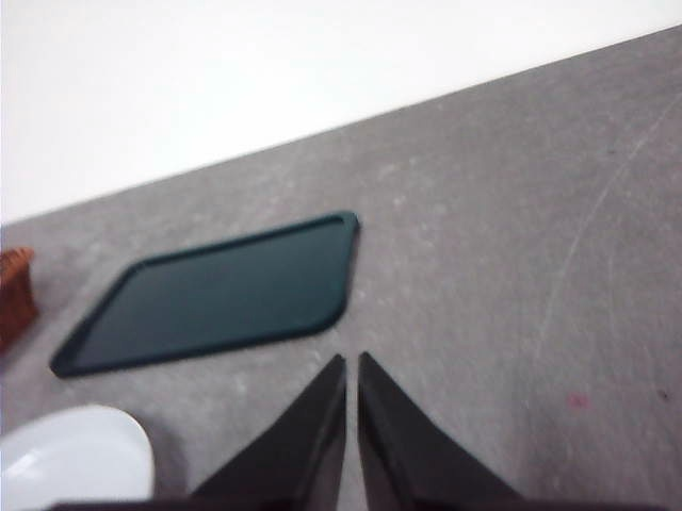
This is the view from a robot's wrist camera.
<question>what's the forward distance to the white plate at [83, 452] from the fingertips along the gripper's axis</question>
<answer>5.5in</answer>
<question>How far apart sideways are the gripper tips and the white plate, and in what direction?</question>
<answer>left: 6.8in</answer>
<question>how far is the white plate off the gripper line vertically in the hand cam</question>
<answer>down: 6.3in</answer>
